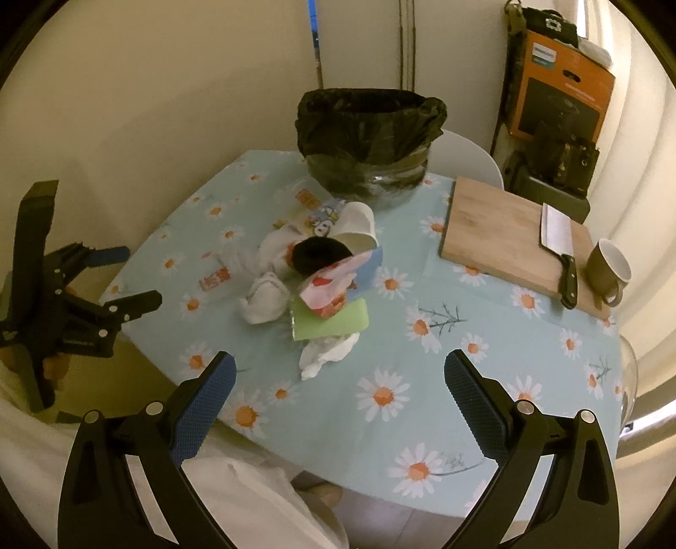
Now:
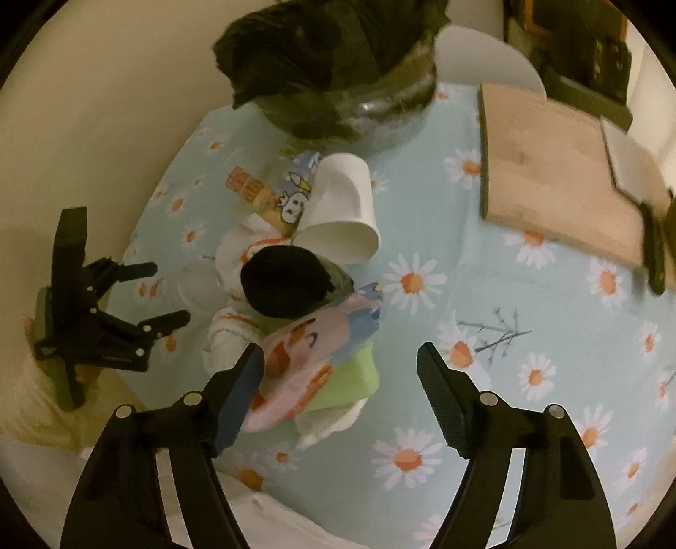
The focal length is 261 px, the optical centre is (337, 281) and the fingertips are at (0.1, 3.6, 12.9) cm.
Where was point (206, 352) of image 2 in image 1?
[244, 299]
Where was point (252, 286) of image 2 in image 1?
[299, 255]
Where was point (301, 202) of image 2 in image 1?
[328, 225]
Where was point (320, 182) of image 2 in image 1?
[344, 216]
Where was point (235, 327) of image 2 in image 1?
[277, 281]
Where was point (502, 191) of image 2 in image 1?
[454, 240]
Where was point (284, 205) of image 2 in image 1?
[316, 225]
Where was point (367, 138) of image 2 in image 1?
[375, 199]
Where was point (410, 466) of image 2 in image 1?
[385, 401]
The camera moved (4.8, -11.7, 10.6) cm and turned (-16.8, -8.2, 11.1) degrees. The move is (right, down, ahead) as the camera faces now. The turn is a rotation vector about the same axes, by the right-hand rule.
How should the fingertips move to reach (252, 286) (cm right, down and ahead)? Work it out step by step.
Match in image 1: (299, 255)
Lens distortion: small
Without the rotation = (299, 255) rotated by (16.8, 8.2, -11.1) degrees = (323, 179)
Shift in y = 179 - 286 = -107 px
Pixels from centre = 179 - 281 = -102 px
Depth = (focal length · move down - pixels from centre · move ahead) / shift = (261 · (-11.7) - (-102) · 10.6) / (-107) = (-3053.7 - (-1081.2)) / (-107) = -1972.5 / (-107) = 18.4 cm
Right of the camera ≈ -6.2 cm
Down from the camera ≈ 0.4 cm
From the fingertips = (right, down, depth) - fingertips = (-6.2, 0.4, 18.4) - (0.1, 3.6, 12.9) = (-6.3, -3.2, 5.5) cm
Between the fingers? no
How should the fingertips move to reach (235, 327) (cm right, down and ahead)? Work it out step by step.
Match in image 1: (277, 281)
Lens distortion: small
Without the rotation = (277, 281) rotated by (16.8, 8.2, -11.1) degrees = (307, 212)
Shift in y = 212 - 327 = -115 px
Pixels from centre = 212 - 281 = -69 px
Depth = (focal length · move down - pixels from centre · move ahead) / shift = (261 · (-11.7) - (-69) · 10.6) / (-115) = (-3053.7 - (-731.4)) / (-115) = -2322.3 / (-115) = 20.2 cm
Right of the camera ≈ -8.4 cm
Down from the camera ≈ 3.9 cm
From the fingertips = (right, down, depth) - fingertips = (-8.4, 3.9, 20.2) - (0.1, 3.6, 12.9) = (-8.5, 0.3, 7.3) cm
Between the fingers? no
